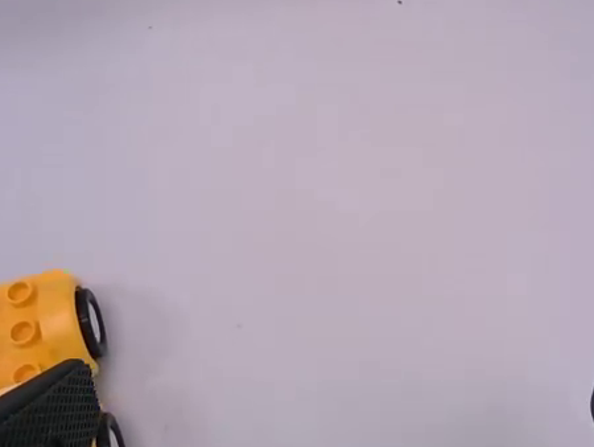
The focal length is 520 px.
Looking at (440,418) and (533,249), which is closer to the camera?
(440,418)

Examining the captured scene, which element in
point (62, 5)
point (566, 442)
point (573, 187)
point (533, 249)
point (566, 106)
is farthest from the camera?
point (62, 5)

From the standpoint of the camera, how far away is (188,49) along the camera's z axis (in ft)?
1.00

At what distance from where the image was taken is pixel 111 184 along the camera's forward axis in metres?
0.25

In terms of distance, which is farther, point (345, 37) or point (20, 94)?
point (345, 37)

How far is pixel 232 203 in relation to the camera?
248 millimetres

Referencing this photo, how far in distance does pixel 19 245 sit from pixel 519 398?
0.22 m

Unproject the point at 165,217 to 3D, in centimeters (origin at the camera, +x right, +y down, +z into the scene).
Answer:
(-6.0, -0.3, 24.3)

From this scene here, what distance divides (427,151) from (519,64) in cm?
10.4

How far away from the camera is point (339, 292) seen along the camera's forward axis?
8.89 inches

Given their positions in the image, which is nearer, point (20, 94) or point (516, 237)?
point (516, 237)

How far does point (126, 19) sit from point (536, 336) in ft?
0.94

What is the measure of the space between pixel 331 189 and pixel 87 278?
116 mm

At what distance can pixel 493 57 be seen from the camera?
315mm

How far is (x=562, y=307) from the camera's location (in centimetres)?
22.5

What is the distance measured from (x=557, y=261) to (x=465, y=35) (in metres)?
0.17

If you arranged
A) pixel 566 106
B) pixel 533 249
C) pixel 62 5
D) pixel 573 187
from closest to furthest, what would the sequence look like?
1. pixel 533 249
2. pixel 573 187
3. pixel 566 106
4. pixel 62 5

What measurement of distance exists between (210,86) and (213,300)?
0.13 metres

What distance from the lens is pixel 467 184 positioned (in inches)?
10.24

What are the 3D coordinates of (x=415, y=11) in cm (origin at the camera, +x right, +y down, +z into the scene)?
(7.9, -14.2, 33.5)

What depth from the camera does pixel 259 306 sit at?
22.1cm

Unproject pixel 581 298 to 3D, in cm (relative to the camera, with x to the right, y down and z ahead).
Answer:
(13.0, 3.4, 22.8)

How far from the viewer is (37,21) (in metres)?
0.31
